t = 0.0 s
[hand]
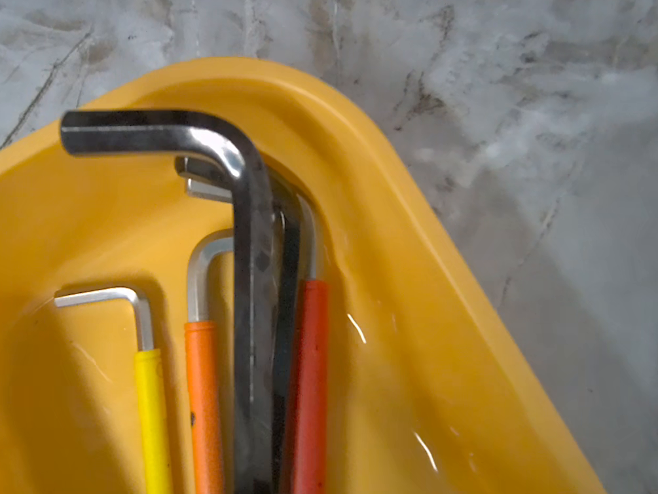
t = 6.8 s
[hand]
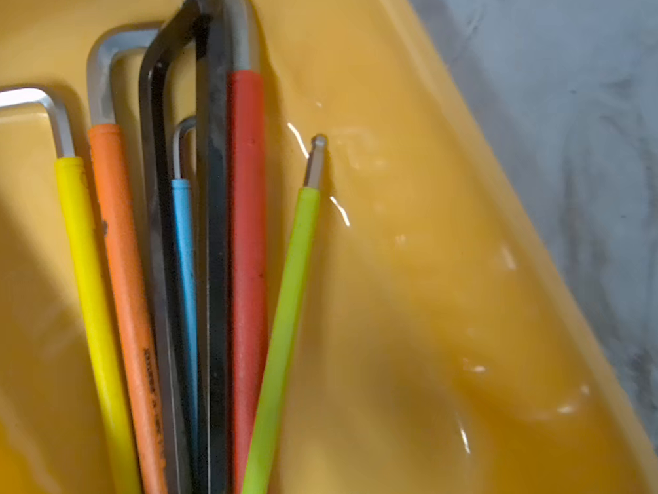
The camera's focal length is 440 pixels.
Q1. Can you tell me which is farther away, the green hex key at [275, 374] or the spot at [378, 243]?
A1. spot at [378, 243]

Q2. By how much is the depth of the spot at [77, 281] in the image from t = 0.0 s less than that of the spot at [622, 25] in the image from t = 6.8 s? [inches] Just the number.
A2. 2.2

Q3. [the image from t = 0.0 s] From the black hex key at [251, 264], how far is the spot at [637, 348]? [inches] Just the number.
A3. 6.3

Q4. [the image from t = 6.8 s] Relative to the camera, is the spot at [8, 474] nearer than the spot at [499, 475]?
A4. yes

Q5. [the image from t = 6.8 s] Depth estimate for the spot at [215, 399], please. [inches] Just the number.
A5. 5.2

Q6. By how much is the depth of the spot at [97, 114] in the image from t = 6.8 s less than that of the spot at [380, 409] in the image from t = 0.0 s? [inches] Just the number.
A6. 0.9

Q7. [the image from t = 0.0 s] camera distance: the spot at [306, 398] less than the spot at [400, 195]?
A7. no

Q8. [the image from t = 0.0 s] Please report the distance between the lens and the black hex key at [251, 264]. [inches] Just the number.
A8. 3.6

